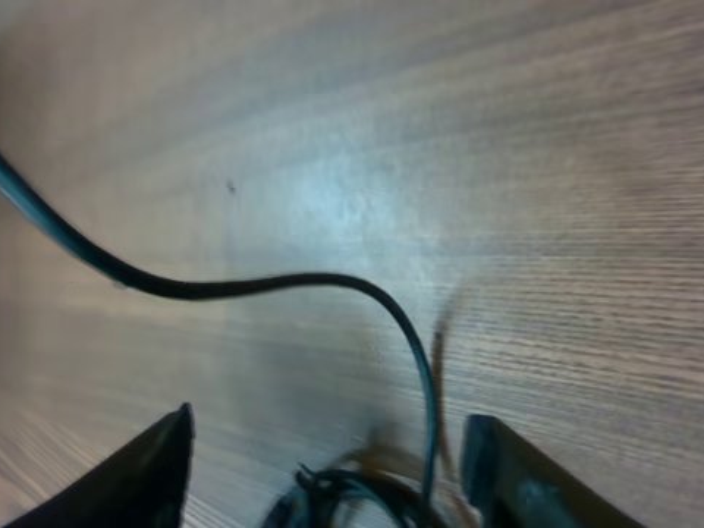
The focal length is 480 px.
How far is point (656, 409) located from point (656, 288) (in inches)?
1.80

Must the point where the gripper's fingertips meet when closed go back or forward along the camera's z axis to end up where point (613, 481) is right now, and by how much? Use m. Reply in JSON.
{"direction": "forward", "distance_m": 0.093}

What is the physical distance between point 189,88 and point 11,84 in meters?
0.436

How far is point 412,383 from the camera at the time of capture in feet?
0.791

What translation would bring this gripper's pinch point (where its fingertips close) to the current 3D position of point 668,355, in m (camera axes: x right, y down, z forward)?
(0.122, 0.000, 0.086)

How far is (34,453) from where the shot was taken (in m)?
0.500

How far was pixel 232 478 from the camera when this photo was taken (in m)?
0.315

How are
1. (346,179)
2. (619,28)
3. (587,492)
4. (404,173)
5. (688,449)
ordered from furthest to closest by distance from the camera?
(346,179) > (404,173) > (619,28) > (688,449) > (587,492)

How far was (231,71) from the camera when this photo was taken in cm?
34.4

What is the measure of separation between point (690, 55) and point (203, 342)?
0.316 meters

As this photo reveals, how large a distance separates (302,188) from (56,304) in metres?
0.358

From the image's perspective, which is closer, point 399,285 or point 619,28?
point 619,28

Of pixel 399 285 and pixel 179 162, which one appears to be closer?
pixel 399 285

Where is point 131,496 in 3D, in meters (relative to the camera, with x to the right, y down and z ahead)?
(-0.031, 0.033, 0.066)

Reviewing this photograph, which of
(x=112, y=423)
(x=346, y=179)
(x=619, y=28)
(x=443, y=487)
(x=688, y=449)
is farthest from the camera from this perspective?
(x=112, y=423)

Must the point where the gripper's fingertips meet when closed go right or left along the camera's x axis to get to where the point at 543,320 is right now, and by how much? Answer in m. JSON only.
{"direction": "right", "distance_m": 0.086}

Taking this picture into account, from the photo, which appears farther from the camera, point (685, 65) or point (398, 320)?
point (398, 320)

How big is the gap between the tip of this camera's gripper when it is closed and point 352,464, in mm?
181

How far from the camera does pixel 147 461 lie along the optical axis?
0.071m

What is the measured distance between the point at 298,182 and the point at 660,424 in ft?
0.717

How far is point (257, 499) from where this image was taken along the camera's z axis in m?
0.300

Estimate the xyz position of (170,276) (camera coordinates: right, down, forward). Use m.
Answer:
(-0.143, 0.010, 0.371)

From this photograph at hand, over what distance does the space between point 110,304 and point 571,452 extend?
1.263 ft

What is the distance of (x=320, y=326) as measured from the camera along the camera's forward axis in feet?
0.915

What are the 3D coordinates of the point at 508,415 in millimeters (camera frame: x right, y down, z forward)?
(69, 67, 213)

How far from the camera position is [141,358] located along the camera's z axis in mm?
388

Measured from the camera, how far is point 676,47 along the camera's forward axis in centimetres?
18.5
